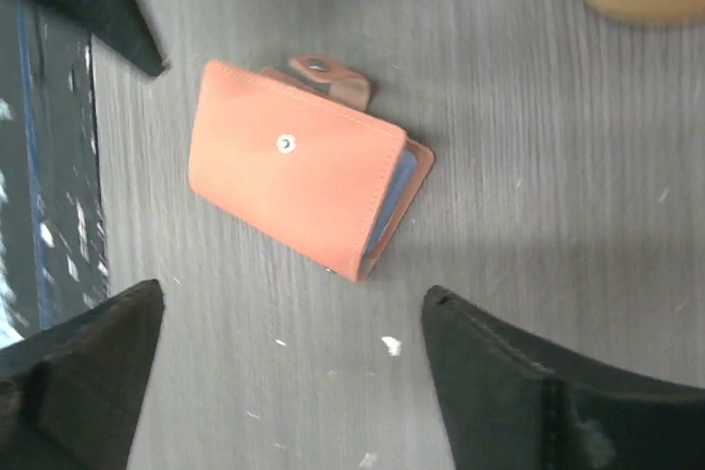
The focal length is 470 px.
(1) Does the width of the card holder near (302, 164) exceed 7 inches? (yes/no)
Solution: no
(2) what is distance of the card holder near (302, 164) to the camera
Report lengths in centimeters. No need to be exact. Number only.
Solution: 21
